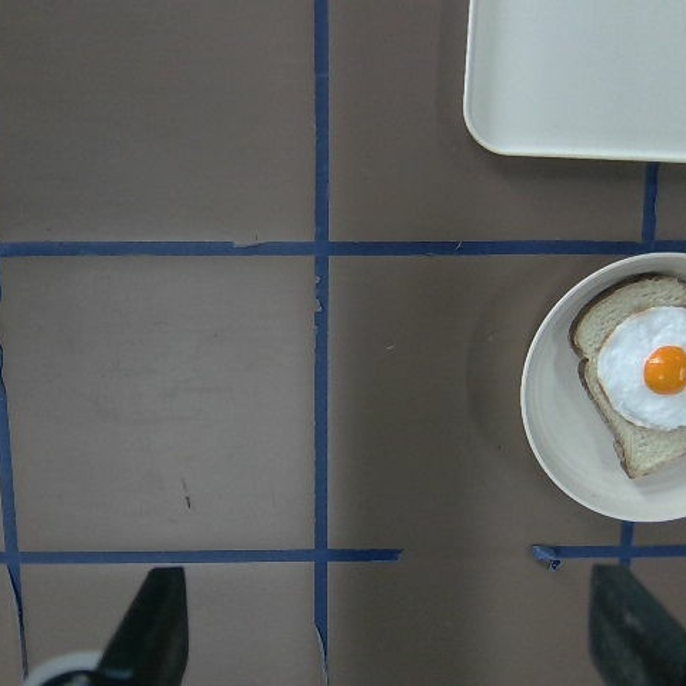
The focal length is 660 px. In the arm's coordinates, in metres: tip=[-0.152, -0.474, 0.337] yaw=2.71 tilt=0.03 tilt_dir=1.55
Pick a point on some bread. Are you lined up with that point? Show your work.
Bread: at (643, 449)
Spot straight below the gripper: (342, 360)
Offset right in the image ≈ 0.224 m
Offset up in the image ≈ -0.068 m
Image right, in the arm's axes = (cos(yaw), sin(yaw)) = (cos(2.71), sin(2.71)) = (-0.908, 0.418)
Image up, in the arm's axes = (-sin(yaw), cos(yaw)) = (-0.418, -0.908)
Move = offset right × image right + offset up × image up = 0.224 × (-0.908, 0.418) + (-0.068) × (-0.418, -0.908) = (-0.175, 0.155) m
Goal = tip + move = (-0.152, -0.474) + (-0.175, 0.155) = (-0.327, -0.319) m
Length of the move = √((-0.175)² + 0.155²) = 0.234 m
Lined up (within 0.02 m)? 0.234 ≥ 0.02, so no
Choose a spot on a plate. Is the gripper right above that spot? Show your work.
Plate: at (570, 439)
Spot straight below the gripper: (342, 360)
Offset right in the image ≈ 0.173 m
Offset up in the image ≈ -0.062 m
Image right, in the arm's axes = (cos(yaw), sin(yaw)) = (cos(2.71), sin(2.71)) = (-0.908, 0.418)
Image up, in the arm's axes = (-sin(yaw), cos(yaw)) = (-0.418, -0.908)
Move = offset right × image right + offset up × image up = 0.173 × (-0.908, 0.418) + (-0.062) × (-0.418, -0.908) = (-0.131, 0.129) m
Goal = tip + move = (-0.152, -0.474) + (-0.131, 0.129) = (-0.283, -0.345) m
Length of the move = √((-0.131)² + 0.129²) = 0.184 m
Lined up (within 0.02 m)? 0.184 ≥ 0.02, so no
